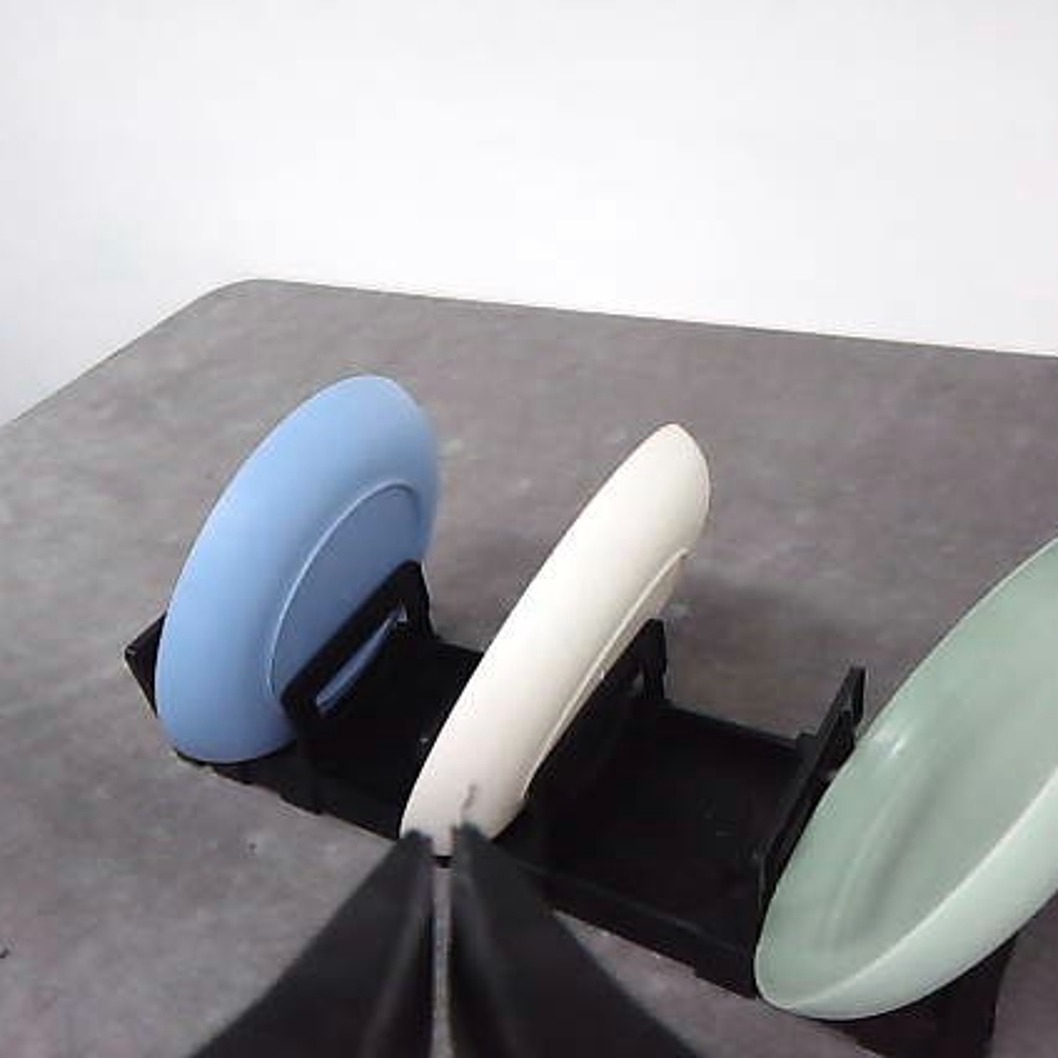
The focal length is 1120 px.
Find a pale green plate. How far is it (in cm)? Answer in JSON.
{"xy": [1019, 737], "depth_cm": 40.7}
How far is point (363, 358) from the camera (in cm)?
92.6
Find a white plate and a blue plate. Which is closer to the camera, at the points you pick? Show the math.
White plate: pixel (607, 575), depth ≈ 37.3 cm
Blue plate: pixel (325, 510), depth ≈ 46.7 cm
Comparison: 37.3 < 46.7
Closer: white plate
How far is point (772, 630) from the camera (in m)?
0.578
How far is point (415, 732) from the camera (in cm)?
56.6
